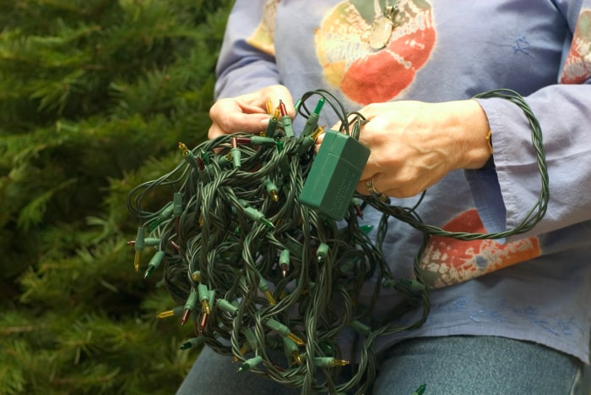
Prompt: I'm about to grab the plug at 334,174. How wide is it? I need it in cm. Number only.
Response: 3.8

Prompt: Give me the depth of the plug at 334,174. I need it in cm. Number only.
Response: 74.1

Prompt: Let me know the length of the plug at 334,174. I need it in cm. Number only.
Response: 6.3

